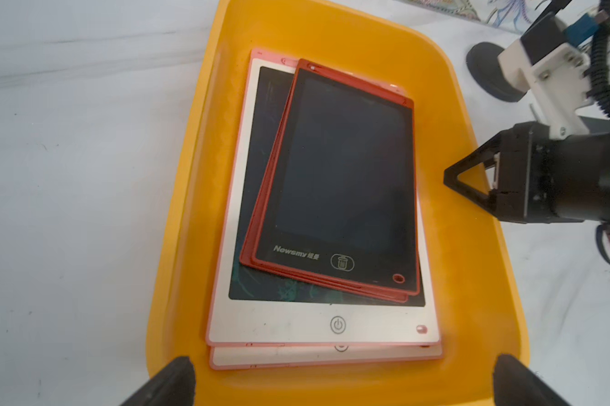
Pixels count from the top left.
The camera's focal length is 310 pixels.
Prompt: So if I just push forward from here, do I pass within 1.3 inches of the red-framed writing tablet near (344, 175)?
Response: Yes

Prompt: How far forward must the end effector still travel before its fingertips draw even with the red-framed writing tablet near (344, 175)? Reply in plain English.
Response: Counting only the direction the gripper points, the red-framed writing tablet near (344, 175) is ahead of the jaw tips by 202 millimeters.

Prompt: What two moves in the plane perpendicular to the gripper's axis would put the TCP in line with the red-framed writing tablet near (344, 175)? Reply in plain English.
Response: Aligning the claw with the red-framed writing tablet near (344, 175) in the gripper frame takes 2 millimeters left and 21 millimeters down.

